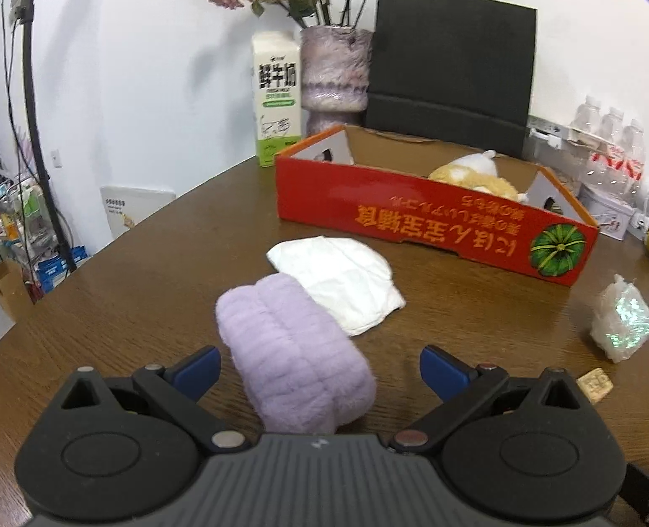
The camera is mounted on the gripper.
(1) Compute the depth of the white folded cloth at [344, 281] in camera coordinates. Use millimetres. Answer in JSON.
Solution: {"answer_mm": 228}
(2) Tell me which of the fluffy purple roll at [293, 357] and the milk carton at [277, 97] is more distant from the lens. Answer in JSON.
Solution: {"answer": "milk carton"}
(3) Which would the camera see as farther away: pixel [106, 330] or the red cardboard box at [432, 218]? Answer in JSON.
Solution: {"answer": "red cardboard box at [432, 218]"}
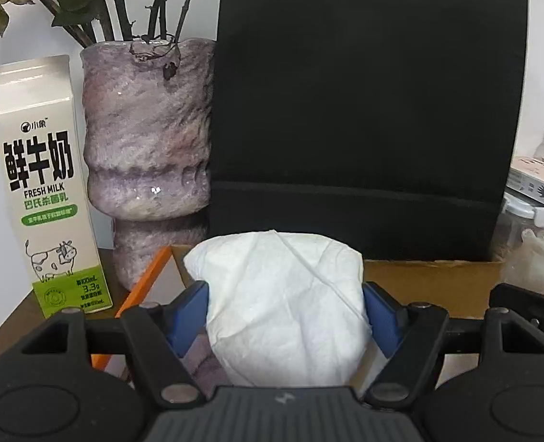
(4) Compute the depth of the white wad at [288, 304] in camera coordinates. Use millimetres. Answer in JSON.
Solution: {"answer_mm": 137}
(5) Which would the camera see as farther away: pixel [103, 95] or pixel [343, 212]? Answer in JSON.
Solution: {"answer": "pixel [343, 212]"}
